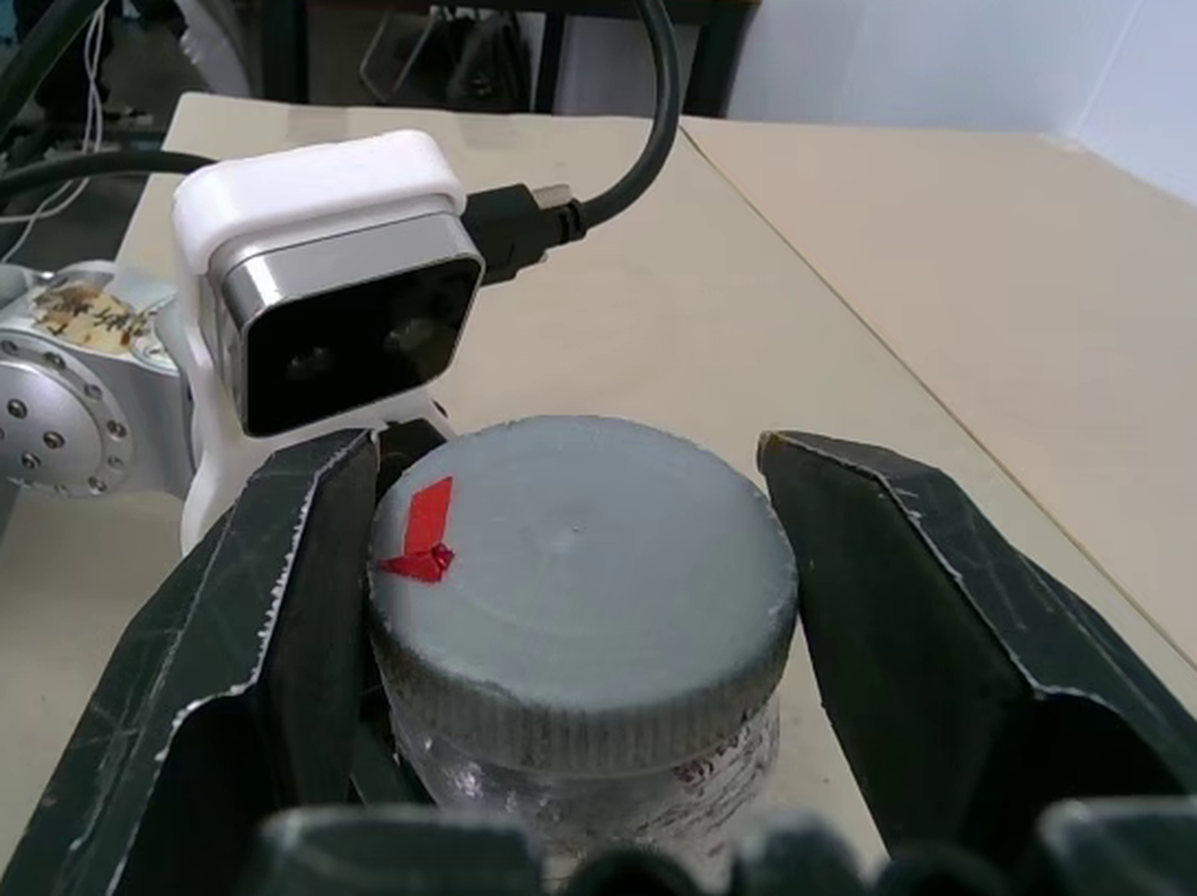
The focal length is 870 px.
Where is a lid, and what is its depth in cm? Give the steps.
Position in the image: (580, 569)
Opposite edges: (372, 595), (793, 595)
Span in pixels = 793 - 372 = 421 px
Physical span ≈ 4.2 cm
Depth = focal length · physical span / span in pixels = 870 · 4.2 / 421 = 8.7 cm
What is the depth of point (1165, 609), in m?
0.313
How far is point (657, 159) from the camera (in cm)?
18.2
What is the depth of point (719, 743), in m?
0.081
